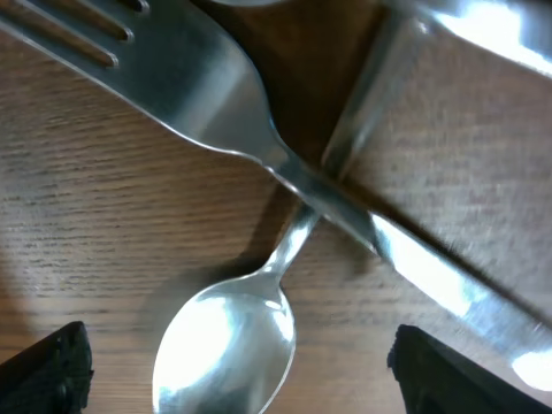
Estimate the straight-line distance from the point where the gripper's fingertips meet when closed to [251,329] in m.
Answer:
0.02

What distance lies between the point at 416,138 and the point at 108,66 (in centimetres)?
7.4

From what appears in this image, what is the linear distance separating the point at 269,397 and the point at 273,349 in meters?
0.02

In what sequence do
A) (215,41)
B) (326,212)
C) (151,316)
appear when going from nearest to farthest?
1. (215,41)
2. (326,212)
3. (151,316)

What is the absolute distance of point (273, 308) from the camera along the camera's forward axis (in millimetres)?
115

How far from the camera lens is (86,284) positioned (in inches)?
4.61

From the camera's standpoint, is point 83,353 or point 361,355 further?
point 361,355

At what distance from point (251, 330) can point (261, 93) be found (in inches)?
2.84

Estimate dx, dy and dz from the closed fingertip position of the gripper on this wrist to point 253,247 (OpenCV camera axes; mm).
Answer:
(3, -23, 13)

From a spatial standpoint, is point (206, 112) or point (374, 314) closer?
point (206, 112)

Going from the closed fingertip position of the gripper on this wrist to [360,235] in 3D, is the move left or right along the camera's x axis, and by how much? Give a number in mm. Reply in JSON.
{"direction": "right", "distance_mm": 32}

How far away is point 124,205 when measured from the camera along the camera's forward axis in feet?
0.33

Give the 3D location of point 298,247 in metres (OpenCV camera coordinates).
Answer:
(0.006, 0.012, 0.107)

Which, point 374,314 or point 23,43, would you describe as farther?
point 374,314

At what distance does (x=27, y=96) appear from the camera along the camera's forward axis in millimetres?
87

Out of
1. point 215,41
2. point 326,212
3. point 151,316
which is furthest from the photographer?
point 151,316

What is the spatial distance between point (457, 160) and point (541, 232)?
0.03 metres

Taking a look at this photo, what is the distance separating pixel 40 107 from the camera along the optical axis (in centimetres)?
8.8

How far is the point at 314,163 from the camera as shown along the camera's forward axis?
0.09 meters

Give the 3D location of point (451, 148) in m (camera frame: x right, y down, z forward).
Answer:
(0.041, -0.014, 0.091)

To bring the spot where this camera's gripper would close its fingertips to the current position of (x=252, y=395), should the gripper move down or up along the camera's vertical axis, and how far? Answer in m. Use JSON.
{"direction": "down", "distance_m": 0.029}

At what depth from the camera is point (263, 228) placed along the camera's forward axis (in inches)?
4.08

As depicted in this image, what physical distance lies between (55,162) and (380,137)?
8.4 centimetres

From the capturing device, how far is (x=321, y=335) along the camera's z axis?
0.407ft

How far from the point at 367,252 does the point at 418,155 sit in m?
0.03

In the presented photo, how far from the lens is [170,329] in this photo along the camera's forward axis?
0.12 meters

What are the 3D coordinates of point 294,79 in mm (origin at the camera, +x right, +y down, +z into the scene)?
(4, -28, 84)
